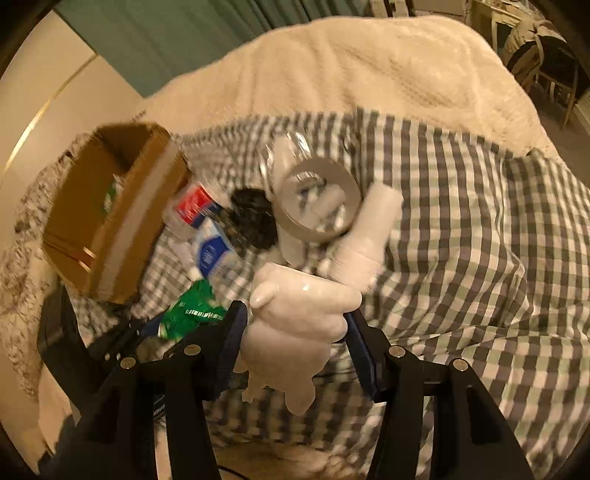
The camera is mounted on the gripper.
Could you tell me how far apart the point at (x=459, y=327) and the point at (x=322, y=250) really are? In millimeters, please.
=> 143mm
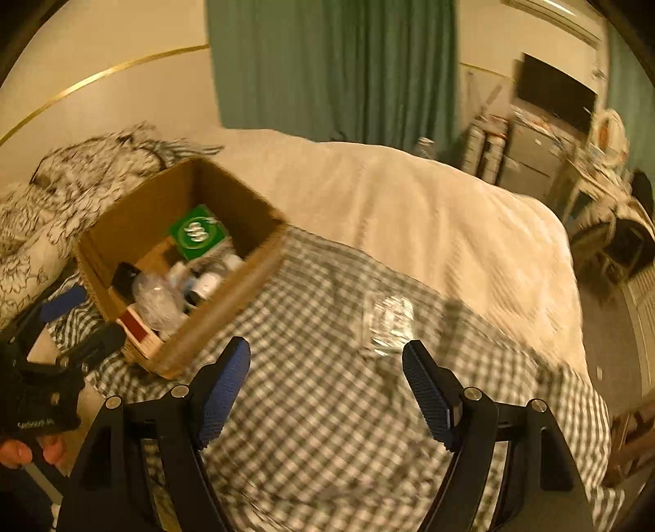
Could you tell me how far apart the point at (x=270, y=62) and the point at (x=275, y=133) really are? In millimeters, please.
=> 735mm
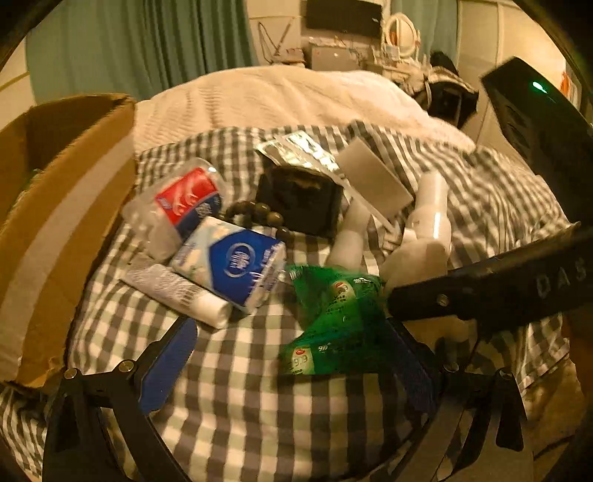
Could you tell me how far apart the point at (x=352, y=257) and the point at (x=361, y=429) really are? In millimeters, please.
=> 111mm
